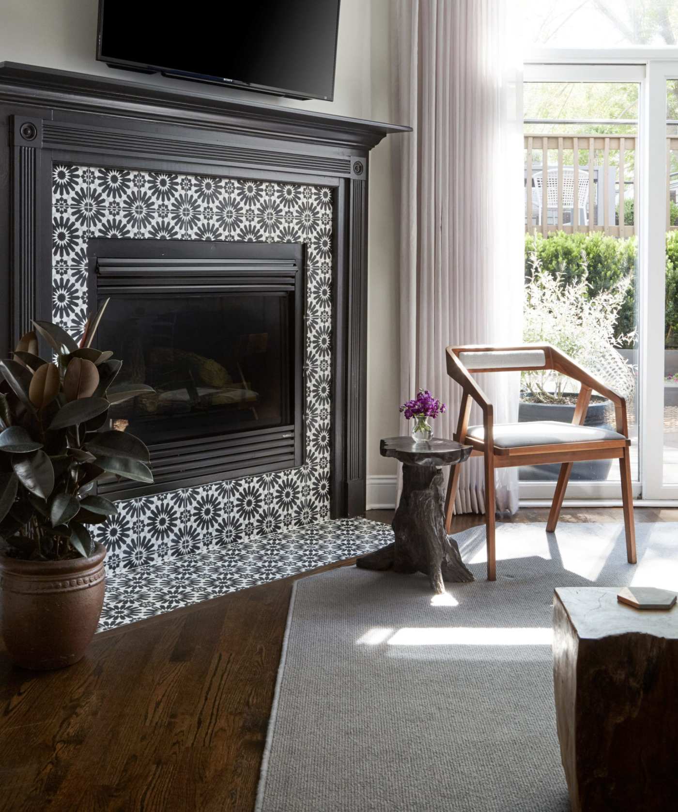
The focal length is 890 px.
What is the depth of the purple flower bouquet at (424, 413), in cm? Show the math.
Opposite edges: (411, 435), (445, 406)
Actual size ~ 15.8 cm
Size in pixels = sqrt((445 - 411)**2 + (435 - 406)**2) = 45 px
Depth = focal length * actual size / size in pixels = 890 * 15.8 / 45 = 312.5 cm
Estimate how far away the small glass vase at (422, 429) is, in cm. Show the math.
Opposite edges: (422, 415), (422, 441)
Actual size ~ 9.1 cm
Size in pixels = 441 - 415 = 26 px
Depth = focal length * actual size / size in pixels = 890 * 9.1 / 26 = 311.5 cm
